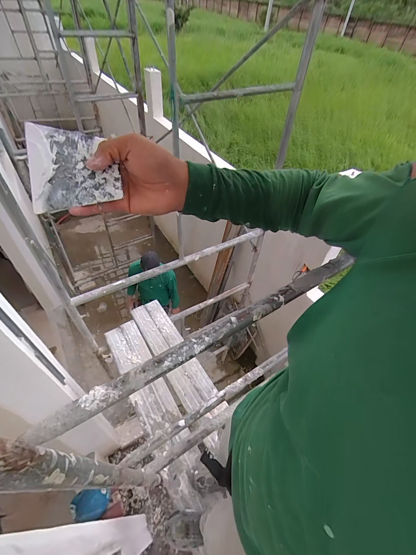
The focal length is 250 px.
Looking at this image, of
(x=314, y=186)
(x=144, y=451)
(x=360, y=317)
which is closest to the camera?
(x=360, y=317)

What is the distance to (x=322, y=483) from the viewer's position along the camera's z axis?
21.3 centimetres

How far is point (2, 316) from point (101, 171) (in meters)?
0.874

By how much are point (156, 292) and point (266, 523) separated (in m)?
2.514

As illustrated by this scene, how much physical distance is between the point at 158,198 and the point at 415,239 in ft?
0.877

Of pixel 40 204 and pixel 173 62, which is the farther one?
pixel 173 62

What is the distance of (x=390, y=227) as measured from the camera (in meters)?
0.225

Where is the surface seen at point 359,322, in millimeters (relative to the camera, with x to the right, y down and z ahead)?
(136, 41, 227)

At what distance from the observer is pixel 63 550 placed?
2.168 feet

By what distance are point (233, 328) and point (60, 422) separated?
0.693 feet

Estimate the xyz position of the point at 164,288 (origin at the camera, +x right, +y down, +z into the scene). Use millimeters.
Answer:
(-467, 122, 2684)

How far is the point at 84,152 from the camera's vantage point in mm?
305

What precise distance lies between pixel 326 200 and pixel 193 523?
4.382ft

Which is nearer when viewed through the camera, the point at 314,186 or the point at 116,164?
the point at 116,164

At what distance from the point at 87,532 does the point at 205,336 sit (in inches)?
42.21

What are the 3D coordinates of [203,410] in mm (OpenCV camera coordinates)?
(-11, 339, 644)

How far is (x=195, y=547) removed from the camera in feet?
3.396

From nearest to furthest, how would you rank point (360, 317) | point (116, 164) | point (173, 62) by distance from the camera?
point (360, 317)
point (116, 164)
point (173, 62)

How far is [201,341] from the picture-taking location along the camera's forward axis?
314 millimetres

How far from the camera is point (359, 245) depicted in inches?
10.85

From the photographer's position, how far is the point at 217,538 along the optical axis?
620 mm

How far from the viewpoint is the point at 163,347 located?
5.227ft

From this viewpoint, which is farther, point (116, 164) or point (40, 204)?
point (116, 164)
